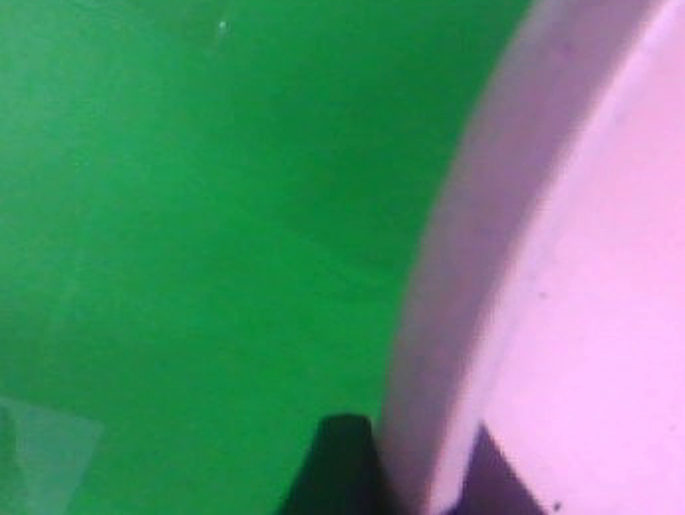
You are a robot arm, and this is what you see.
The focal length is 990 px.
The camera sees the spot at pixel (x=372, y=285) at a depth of 25 centimeters.
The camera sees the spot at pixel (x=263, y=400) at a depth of 25 centimeters.
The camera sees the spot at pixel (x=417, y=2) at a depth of 23 centimeters.
